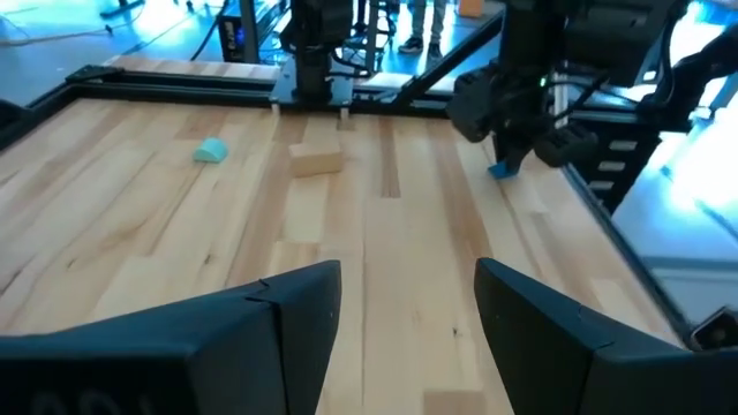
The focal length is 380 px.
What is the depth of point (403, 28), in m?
3.44
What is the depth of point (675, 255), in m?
1.60
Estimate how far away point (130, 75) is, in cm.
61.2
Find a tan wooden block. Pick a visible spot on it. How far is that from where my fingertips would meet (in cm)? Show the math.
Where the fingertips would meet: pixel (407, 276), depth ≈ 11.0 cm
Tan wooden block: pixel (316, 159), depth ≈ 46.0 cm
Ahead = object depth - fingertip depth = 46.0 - 11.0 = 35.0 cm
Right of the fingertips ≈ -7.9 cm
Down from the fingertips ≈ -8.3 cm
Total distance = √(ahead² + right² + down²) = √(35.0² + (-7.9)² + (-8.3)²) = 36.8 cm
